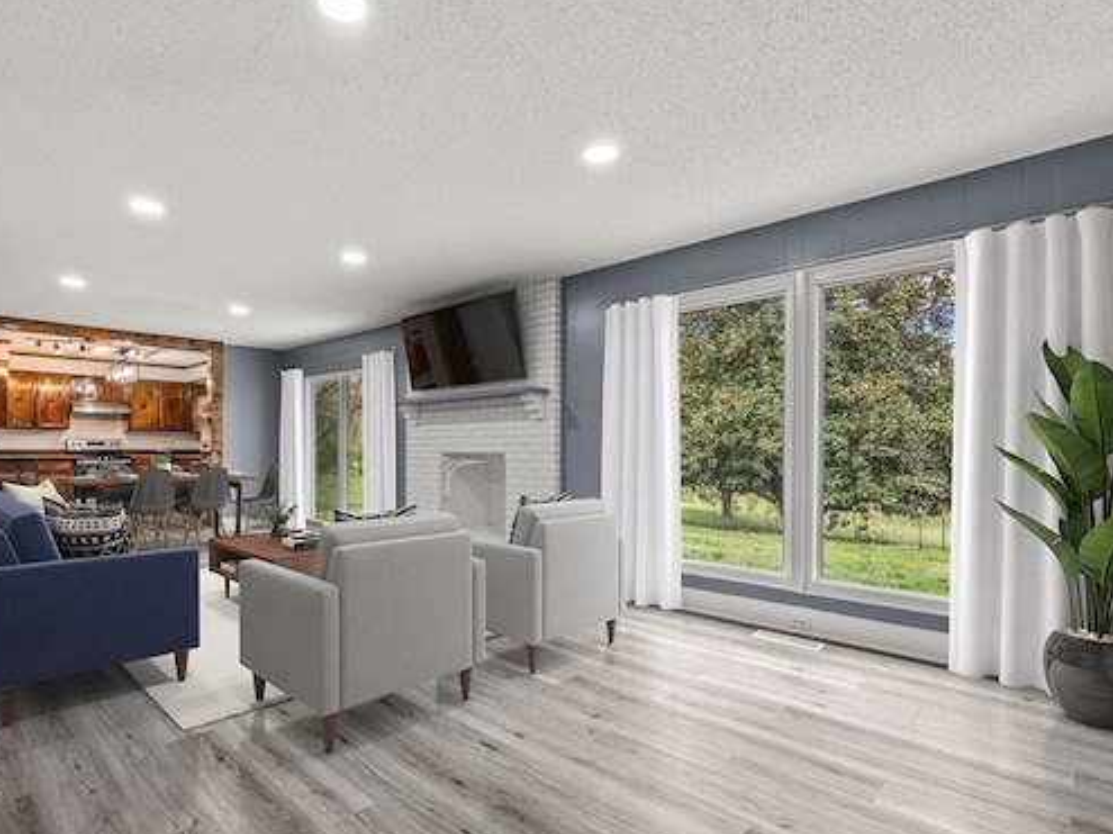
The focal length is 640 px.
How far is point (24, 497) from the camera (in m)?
4.738
